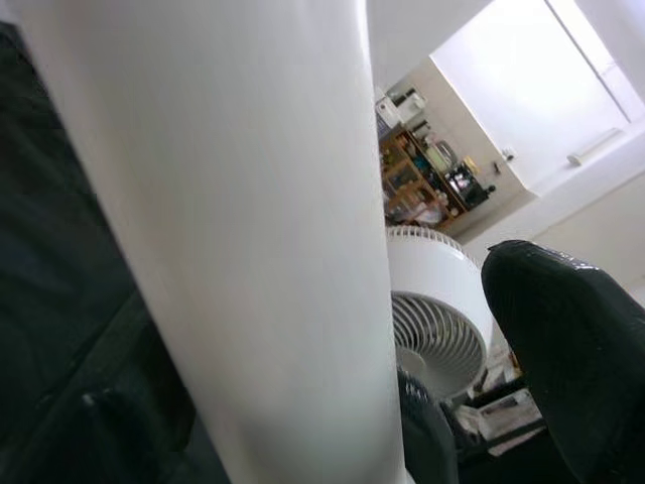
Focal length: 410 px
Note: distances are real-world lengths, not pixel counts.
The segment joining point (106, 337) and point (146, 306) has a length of 0.008m.
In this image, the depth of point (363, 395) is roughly 0.065m.
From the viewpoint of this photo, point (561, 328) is 0.071m away.
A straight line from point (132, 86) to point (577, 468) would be 0.090m long.
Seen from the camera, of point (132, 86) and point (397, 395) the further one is point (397, 395).
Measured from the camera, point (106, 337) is 0.063m away.
